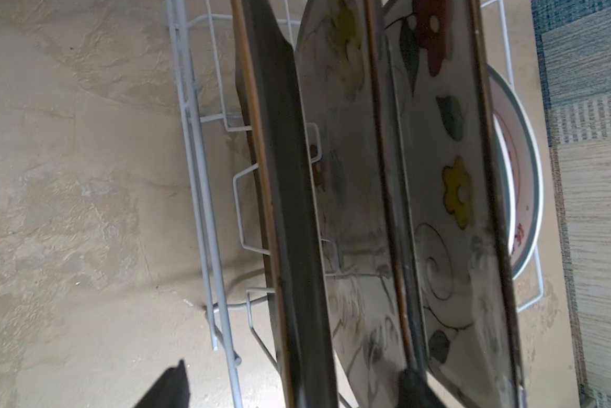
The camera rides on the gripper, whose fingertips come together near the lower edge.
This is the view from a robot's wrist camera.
- How far do you have to raise or lower the gripper, in its own frame, to point straight at the outermost square plate at <431, 10> in cm?
= up: 8.4
- tcp to the outermost square plate at <431, 10> along the approach axis, how far
Measure in cm. Digits only.
= 12.6
- How far is the outermost square plate at <431, 10> displaced sideways from the gripper fingers in cm?
= right: 6.6
